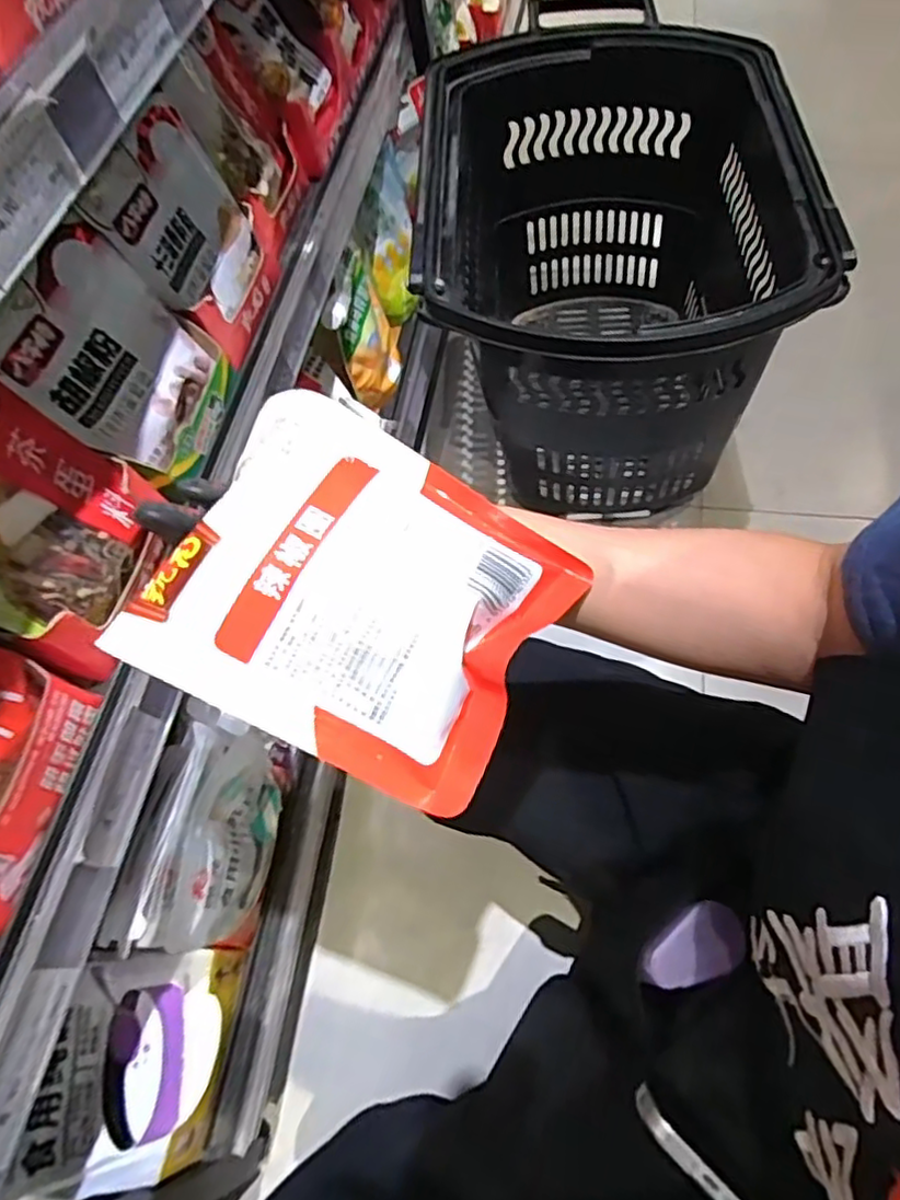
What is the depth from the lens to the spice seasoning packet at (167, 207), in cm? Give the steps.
Opposite edges: (115, 148), (248, 290)
Physical size across the line of sight ≈ 15.4 cm
Size in the image = √((248 - 115)² + (290 - 148)²) = 195 px
Focal length ≈ 690 px
Depth = focal length × physical size / size in the image = 690 × 15.4 / 195 = 54.5 cm
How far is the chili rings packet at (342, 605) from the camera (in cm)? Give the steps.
Opposite edges: (163, 557), (496, 743)
Physical size across the line of sight ≈ 17.5 cm
Size in the image = √((496 - 163)² + (743 - 557)²) = 381 px
Depth = focal length × physical size / size in the image = 690 × 17.5 / 381 = 31.7 cm
